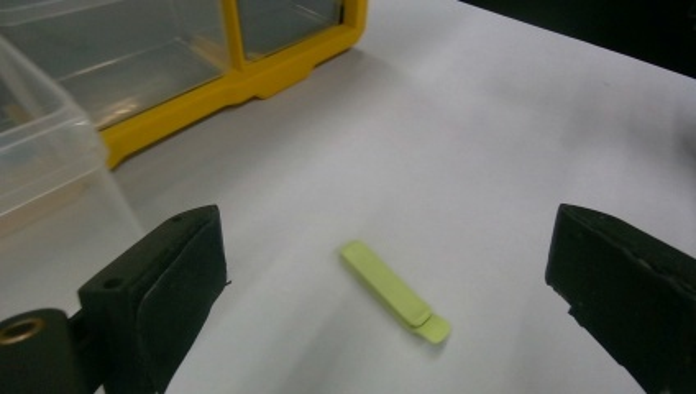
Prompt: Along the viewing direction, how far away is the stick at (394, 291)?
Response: About 6.9 in.

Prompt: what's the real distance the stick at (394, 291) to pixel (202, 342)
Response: About 3.6 in.

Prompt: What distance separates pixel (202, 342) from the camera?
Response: About 6.3 in.

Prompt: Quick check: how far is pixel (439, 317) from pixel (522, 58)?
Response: About 12.2 in.

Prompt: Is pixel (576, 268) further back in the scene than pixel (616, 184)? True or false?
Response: False.

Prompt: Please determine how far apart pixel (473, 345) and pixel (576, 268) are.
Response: About 4.0 in.

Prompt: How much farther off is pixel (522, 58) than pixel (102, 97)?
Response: About 6.5 in.

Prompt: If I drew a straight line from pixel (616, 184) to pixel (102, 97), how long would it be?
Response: About 13.2 in.

